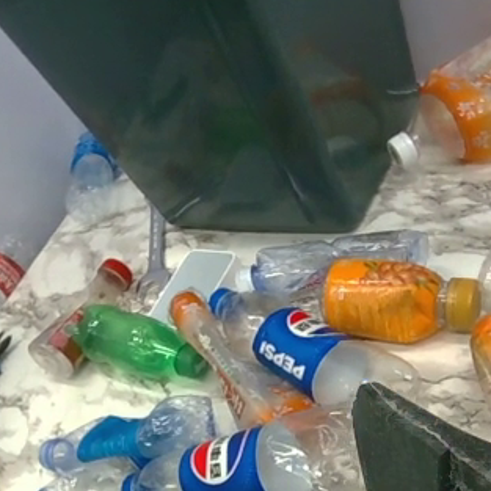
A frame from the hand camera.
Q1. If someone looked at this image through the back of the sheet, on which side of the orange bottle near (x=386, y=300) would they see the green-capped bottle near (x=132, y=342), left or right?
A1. right

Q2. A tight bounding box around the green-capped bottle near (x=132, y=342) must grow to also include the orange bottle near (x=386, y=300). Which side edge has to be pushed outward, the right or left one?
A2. right

